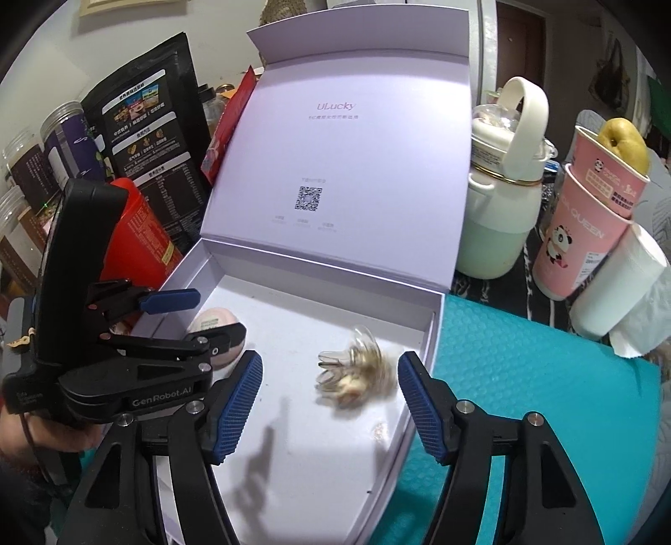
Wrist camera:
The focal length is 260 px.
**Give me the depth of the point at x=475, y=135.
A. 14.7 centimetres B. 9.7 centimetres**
A

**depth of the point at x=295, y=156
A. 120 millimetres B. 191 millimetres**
B

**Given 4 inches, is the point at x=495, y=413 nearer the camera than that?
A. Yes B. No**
B

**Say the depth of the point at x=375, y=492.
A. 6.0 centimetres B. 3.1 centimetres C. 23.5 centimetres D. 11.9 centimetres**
D

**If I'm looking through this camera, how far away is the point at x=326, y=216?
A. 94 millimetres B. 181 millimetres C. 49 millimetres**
B

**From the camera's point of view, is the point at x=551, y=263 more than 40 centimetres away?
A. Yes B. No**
B

